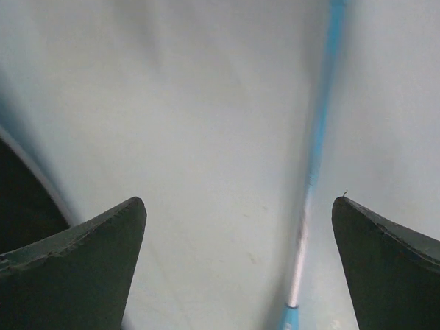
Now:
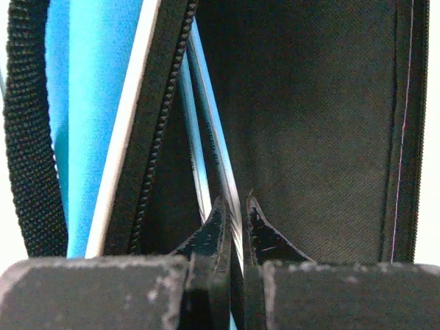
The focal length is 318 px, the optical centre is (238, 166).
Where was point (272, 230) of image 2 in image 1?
on the gripper
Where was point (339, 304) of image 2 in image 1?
on the gripper
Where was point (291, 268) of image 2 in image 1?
on the gripper
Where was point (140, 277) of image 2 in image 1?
on the gripper
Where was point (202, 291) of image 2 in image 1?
on the gripper
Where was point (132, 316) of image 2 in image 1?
on the gripper
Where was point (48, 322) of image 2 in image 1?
on the gripper
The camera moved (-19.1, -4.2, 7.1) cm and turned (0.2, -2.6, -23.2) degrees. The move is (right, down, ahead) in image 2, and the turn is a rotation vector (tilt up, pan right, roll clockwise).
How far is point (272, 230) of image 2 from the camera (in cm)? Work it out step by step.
In image 1: it moves with the camera, so can't triangulate
Depth ~ 10.1 cm
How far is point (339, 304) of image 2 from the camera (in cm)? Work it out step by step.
In image 1: it moves with the camera, so can't triangulate
Depth ~ 3.1 cm
